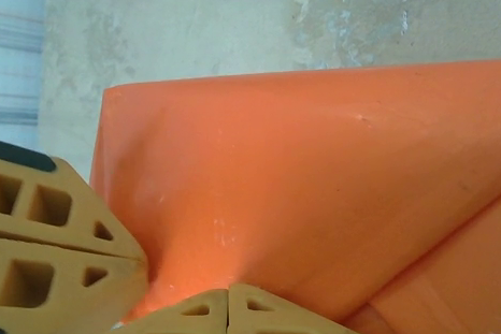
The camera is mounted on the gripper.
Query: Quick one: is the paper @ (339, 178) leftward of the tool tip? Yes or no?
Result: no
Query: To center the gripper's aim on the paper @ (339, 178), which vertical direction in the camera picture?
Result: Go up to aim at the paper @ (339, 178).
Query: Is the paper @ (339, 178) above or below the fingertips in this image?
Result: In the image, the paper @ (339, 178) is above the fingertips.
